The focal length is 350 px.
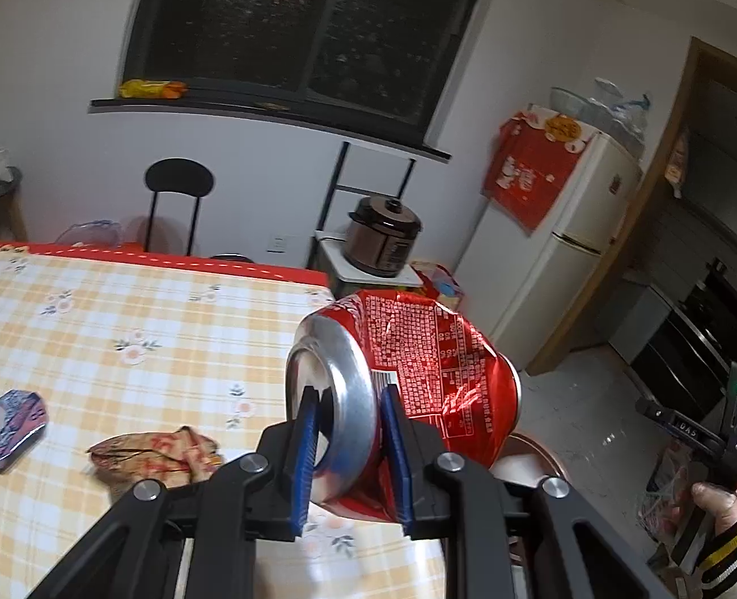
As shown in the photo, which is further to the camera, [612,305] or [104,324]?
[612,305]

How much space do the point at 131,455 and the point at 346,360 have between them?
27.0cm

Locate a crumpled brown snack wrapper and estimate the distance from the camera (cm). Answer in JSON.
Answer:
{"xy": [153, 452], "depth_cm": 25.2}

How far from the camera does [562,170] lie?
125.3cm

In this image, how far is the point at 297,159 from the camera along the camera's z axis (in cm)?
133.9

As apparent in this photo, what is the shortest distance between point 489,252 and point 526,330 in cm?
43.7

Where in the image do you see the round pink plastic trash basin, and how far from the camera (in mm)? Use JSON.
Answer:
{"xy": [530, 450], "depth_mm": 551}

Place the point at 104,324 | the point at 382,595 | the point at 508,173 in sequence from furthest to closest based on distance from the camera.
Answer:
the point at 508,173, the point at 104,324, the point at 382,595

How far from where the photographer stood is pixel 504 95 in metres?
1.434

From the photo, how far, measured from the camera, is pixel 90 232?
1.067 meters

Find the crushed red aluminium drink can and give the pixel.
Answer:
(406, 396)

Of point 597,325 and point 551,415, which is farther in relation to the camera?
point 597,325

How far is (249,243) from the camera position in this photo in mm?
1510

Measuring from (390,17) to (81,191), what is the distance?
1.500 metres

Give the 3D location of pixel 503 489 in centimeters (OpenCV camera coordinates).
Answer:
(3.2, 4.4, 6.9)

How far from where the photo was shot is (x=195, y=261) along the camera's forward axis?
0.605 metres

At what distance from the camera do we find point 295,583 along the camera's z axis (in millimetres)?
248

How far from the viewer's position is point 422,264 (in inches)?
77.03

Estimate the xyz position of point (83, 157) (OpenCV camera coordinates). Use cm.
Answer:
(-107.9, -56.3, 92.2)

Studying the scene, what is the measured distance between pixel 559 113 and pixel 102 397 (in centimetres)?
183.2

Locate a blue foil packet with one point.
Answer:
[8,422]
